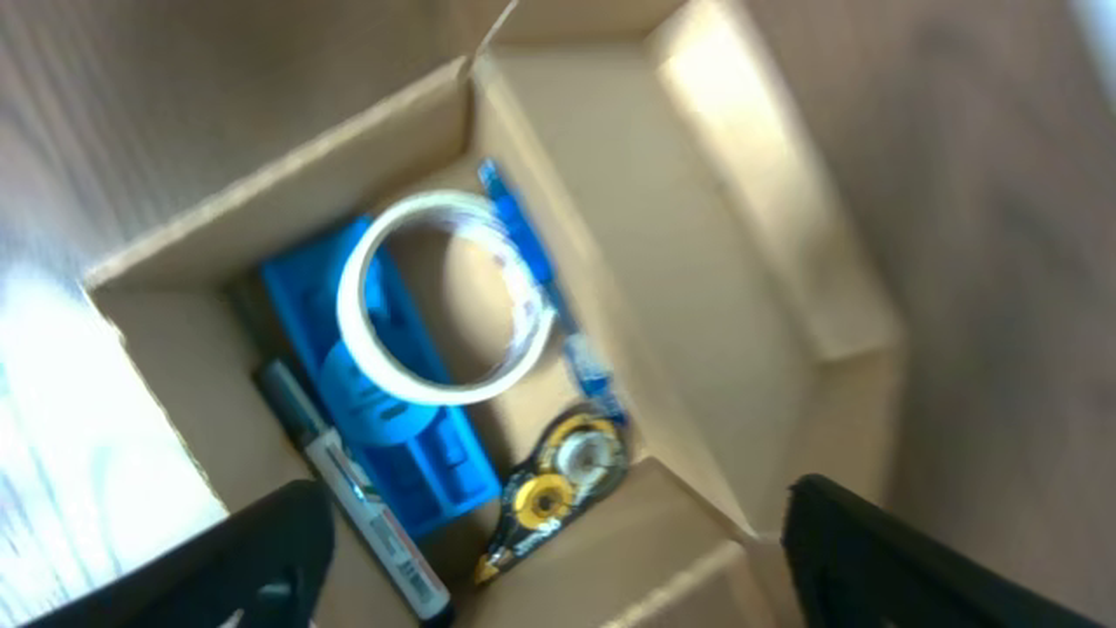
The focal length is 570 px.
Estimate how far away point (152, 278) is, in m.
0.187
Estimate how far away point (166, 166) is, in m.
0.259
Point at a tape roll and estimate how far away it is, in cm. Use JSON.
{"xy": [459, 211], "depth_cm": 24.9}
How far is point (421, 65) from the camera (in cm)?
27.3
